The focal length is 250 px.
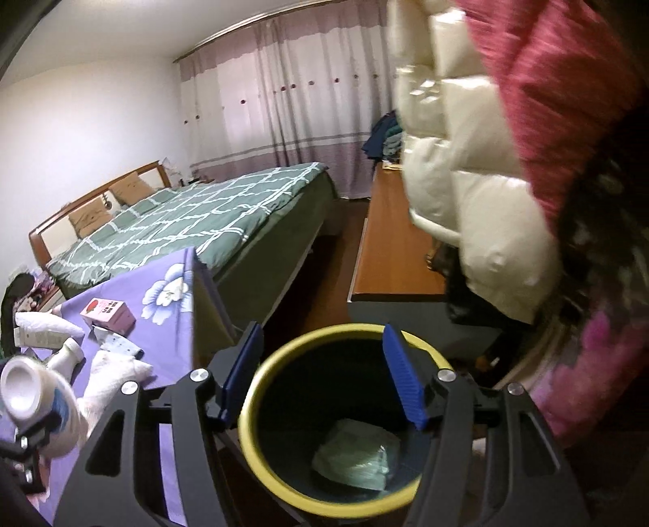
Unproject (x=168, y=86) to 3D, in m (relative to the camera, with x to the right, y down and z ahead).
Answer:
(-2.111, -2.468, 2.262)

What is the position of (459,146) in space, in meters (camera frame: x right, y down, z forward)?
(0.122, -0.105, 0.178)

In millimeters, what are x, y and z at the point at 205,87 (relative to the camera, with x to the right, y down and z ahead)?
(-1538, -2354, 2412)

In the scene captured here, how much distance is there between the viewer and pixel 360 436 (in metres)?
0.353

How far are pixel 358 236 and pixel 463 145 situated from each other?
1966 millimetres

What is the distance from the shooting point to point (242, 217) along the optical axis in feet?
3.568

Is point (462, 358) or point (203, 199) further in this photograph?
point (203, 199)

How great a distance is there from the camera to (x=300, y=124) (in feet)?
8.309

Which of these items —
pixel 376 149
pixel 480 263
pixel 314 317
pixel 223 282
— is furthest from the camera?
pixel 376 149

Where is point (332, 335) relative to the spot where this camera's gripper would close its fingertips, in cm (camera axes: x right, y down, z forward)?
(1.3, 5.2, 17.9)

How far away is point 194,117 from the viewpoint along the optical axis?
265.7cm

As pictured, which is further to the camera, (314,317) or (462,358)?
(314,317)

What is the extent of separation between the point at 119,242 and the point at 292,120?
2.216m

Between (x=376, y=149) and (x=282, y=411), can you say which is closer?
(x=282, y=411)

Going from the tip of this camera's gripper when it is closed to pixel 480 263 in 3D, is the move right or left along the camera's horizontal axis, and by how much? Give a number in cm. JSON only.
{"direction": "right", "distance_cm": 13.5}

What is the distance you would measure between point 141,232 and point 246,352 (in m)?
1.812

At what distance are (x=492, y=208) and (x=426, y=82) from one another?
15.5 centimetres

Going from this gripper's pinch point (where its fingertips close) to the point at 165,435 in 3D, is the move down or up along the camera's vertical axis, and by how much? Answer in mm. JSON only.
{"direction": "down", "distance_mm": 118}

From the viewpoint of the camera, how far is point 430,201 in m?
0.273

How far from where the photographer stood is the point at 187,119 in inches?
105.60

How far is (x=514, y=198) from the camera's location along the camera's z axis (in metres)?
0.144

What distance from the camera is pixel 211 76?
2.322 m

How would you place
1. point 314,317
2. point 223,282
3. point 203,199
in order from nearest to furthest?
1. point 223,282
2. point 314,317
3. point 203,199

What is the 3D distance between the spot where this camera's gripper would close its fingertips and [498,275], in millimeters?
152

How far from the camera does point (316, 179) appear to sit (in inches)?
69.36

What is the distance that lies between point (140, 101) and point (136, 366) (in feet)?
11.280

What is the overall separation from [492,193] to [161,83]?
3.867 m
